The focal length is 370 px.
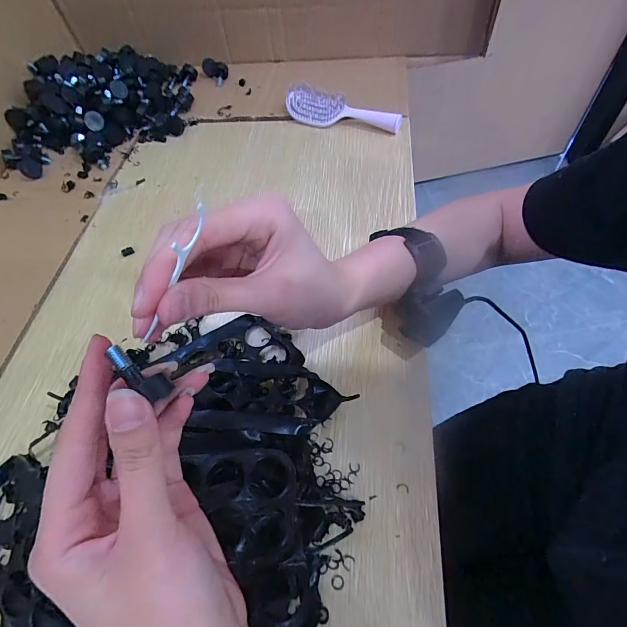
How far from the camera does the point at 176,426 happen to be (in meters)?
0.19

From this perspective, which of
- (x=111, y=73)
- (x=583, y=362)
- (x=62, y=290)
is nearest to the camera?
(x=62, y=290)

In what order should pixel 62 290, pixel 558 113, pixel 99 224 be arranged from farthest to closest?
1. pixel 558 113
2. pixel 99 224
3. pixel 62 290

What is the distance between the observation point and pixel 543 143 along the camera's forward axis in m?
1.49

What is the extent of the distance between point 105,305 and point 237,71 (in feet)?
1.72

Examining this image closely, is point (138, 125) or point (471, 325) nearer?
point (138, 125)

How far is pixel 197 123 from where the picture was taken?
57.2 cm

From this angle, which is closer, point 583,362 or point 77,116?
point 77,116

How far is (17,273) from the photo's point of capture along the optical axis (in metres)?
0.42

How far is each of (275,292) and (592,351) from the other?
125.2 centimetres

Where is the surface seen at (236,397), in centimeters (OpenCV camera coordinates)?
(-6.1, 6.6, 29.0)

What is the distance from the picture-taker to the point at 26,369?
34.8 centimetres

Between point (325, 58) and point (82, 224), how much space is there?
18.54 inches

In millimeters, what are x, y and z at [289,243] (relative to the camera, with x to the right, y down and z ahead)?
(-13, -38, 200)

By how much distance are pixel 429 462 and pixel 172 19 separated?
83.8 centimetres

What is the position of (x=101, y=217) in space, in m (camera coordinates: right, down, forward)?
(-0.268, -0.122, 0.464)

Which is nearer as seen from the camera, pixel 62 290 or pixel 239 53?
pixel 62 290

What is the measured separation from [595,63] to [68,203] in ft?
5.51

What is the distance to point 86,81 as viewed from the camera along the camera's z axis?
54.4 centimetres

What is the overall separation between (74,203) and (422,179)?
4.406 feet

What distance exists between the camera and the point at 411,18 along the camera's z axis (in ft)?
1.74

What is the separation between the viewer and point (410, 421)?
11.58 inches

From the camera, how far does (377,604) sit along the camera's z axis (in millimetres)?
233
